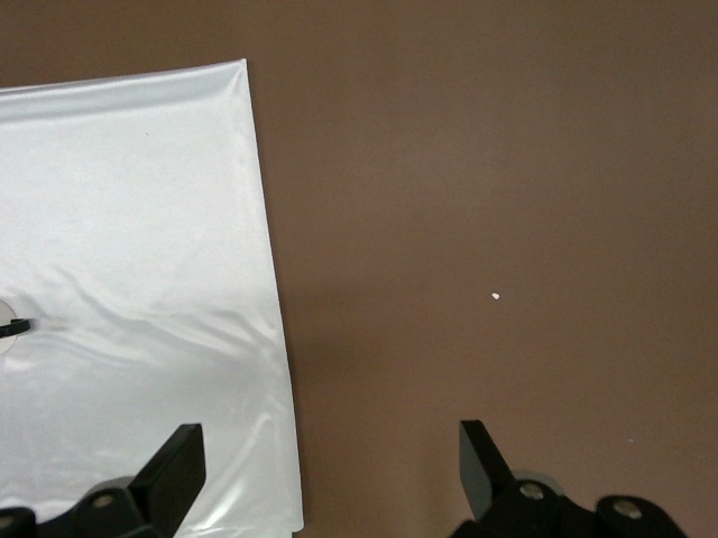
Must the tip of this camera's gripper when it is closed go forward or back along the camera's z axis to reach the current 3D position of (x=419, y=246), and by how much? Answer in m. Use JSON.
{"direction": "forward", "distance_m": 0.441}

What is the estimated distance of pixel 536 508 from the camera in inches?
3.86

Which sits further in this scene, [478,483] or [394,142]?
[394,142]

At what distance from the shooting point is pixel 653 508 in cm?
9.7

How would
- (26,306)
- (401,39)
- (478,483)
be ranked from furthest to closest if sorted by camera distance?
(26,306) → (401,39) → (478,483)

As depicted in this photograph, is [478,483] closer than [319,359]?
Yes

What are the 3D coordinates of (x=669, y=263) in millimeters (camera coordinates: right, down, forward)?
(429, -10, 600)

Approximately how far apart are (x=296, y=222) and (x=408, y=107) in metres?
0.219

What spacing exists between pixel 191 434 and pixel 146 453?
61.0 centimetres

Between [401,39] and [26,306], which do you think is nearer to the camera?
[401,39]

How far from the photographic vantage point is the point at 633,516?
93 millimetres

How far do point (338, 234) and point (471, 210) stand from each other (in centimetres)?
18.7

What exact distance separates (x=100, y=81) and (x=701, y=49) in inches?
31.69

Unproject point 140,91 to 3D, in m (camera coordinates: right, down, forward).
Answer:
(-0.301, -0.245, 0.587)

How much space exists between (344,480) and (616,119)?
0.639 meters

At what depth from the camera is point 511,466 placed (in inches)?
25.13

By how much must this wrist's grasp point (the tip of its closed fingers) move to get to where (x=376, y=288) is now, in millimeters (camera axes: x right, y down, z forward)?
(31, -35, 449)

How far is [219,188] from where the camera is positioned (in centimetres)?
60.0

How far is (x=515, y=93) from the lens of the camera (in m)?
0.579

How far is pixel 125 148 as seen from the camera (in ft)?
1.958

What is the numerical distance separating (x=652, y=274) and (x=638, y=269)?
0.020 metres

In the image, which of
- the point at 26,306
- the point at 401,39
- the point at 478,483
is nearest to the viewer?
the point at 478,483

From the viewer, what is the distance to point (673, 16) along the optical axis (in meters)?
0.564

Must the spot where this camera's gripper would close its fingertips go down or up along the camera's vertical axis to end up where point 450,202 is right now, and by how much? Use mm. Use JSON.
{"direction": "up", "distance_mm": 154}

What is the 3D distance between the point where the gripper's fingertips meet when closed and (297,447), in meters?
0.525

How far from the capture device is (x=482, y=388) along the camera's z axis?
62.6cm

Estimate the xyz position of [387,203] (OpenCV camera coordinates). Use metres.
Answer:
(0.036, -0.093, 0.599)
